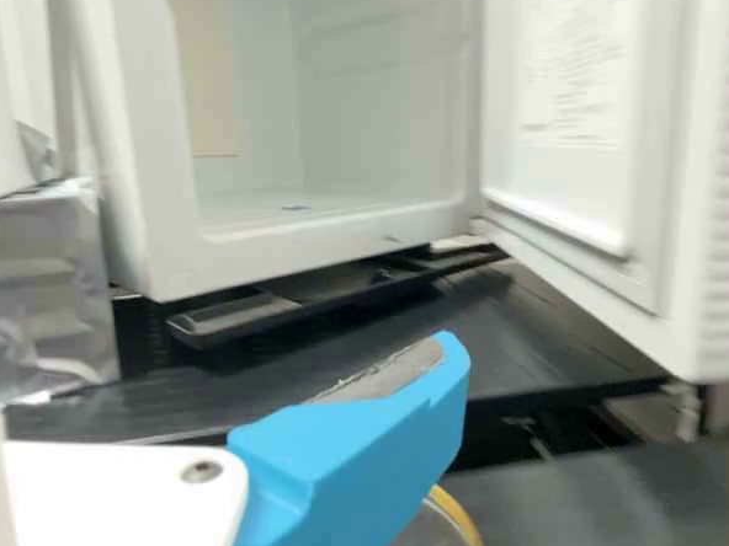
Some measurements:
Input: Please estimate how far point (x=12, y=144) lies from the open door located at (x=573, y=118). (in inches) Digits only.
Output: 12.4
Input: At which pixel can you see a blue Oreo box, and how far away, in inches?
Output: No blue Oreo box visible
